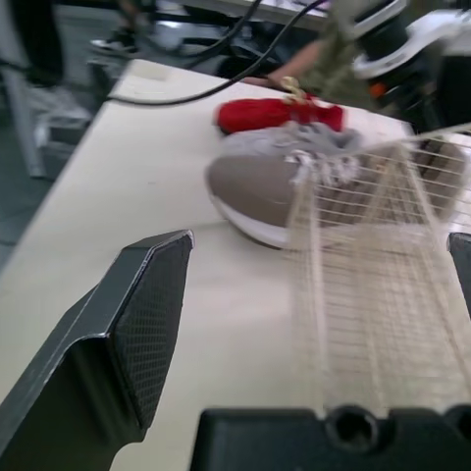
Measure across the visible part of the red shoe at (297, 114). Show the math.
Actual span ≈ 15.9 cm
Endpoints: (217, 116), (342, 113)
Apparent span = √((342 - 217)² + (116 - 113)²) = 125 px
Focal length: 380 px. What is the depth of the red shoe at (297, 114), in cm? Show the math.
Distance = focal length · actual span / apparent span = 380 · 15.9 / 125 = 48.3 cm
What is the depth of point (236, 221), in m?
0.347
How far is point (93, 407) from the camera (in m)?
0.060
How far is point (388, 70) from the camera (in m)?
0.314
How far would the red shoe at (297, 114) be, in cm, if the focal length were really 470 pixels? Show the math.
Distance = focal length · actual span / apparent span = 470 · 15.9 / 125 = 59.8 cm
